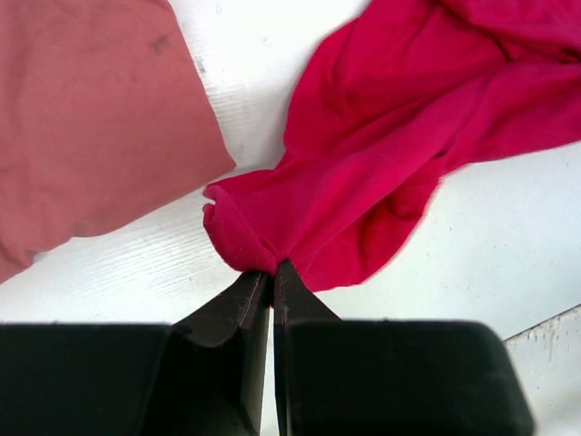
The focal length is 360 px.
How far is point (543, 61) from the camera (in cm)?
34.9
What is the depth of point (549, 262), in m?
0.471
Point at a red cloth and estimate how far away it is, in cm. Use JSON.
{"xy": [427, 88], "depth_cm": 33.8}
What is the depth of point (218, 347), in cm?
6.1
